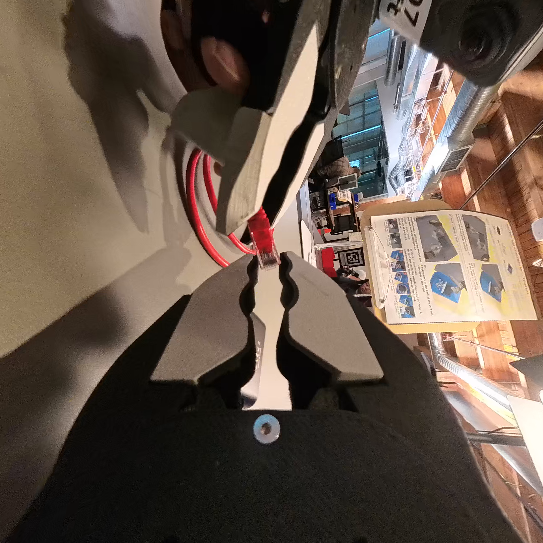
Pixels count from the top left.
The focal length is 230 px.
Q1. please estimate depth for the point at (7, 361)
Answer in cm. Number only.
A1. 7.5

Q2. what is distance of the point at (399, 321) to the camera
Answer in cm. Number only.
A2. 53.9

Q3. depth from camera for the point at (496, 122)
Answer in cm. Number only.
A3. 374.0

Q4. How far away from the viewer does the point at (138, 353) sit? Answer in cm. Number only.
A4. 7.1

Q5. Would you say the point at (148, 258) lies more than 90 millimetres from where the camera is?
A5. yes

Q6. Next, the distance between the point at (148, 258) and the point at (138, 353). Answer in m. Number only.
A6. 0.075

